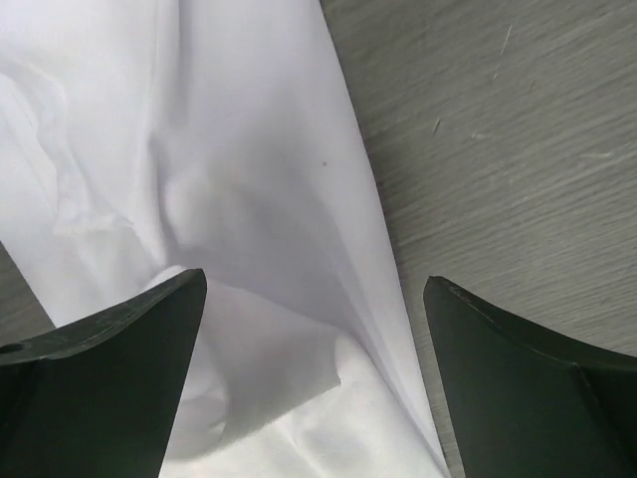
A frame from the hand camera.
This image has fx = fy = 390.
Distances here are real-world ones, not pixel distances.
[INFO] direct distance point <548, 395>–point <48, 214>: 24 cm.
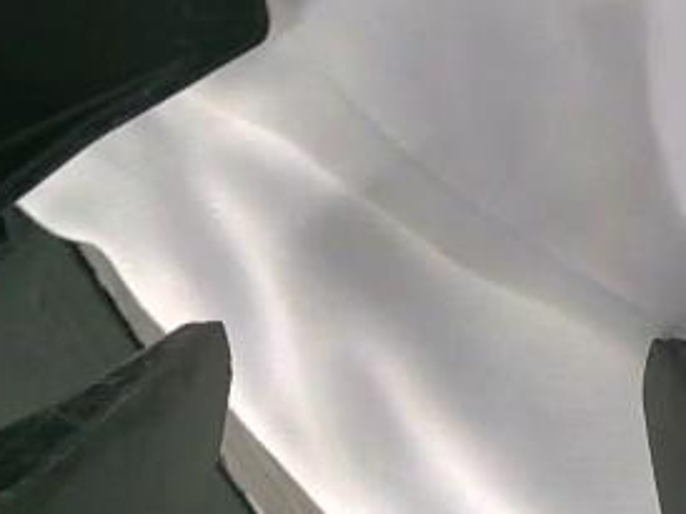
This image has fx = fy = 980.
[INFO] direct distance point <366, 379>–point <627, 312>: 5 cm.
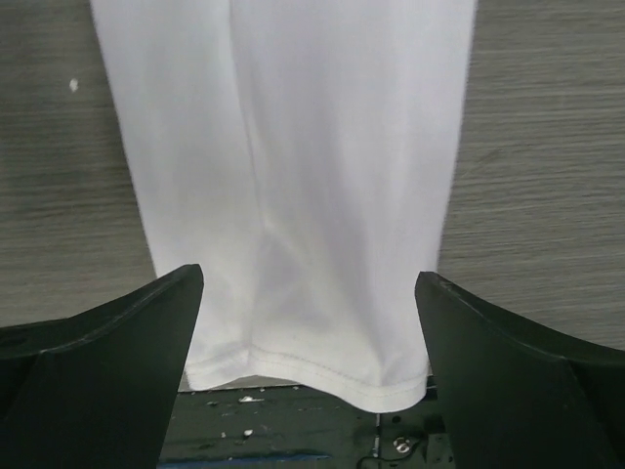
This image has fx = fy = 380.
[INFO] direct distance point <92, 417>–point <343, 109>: 17 cm.
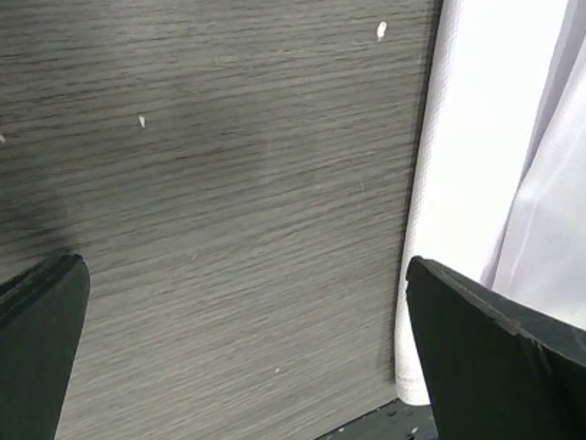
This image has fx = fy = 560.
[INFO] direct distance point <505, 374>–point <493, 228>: 18 cm.
